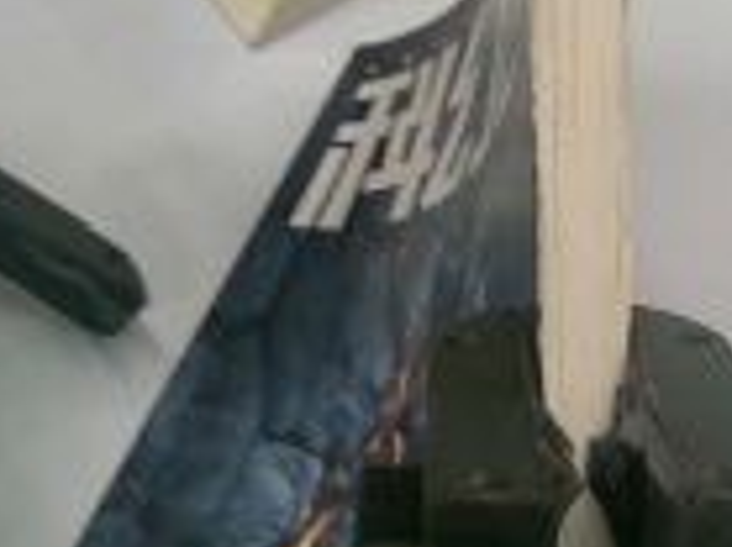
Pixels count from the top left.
Give me the range from the camera to the spot at (308, 307). [centimeters] Round it.
Answer:
About 25 cm
Give me the range from the camera to the spot at (86, 376). [centimeters] Round it.
Answer:
About 25 cm
Give me the range from the camera to the spot at (381, 18). [centimeters] Round it.
Answer:
About 30 cm
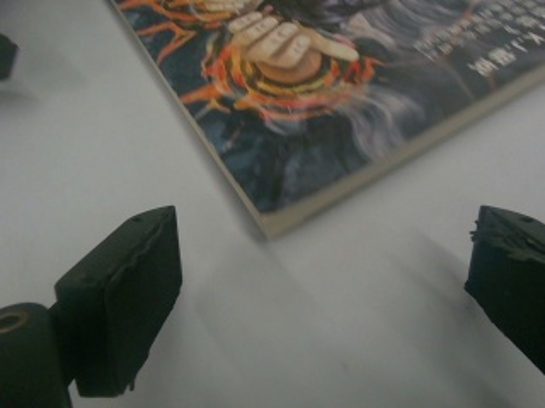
Give me the range from the camera to the spot at (360, 184). [centimeters] Round it.
Answer:
About 12 cm
Give me the range from the camera to the spot at (249, 272). [centimeters] Round it.
Answer:
About 11 cm
Give me the range from the camera to the spot at (489, 272). [centimeters] Round it.
Answer:
About 8 cm
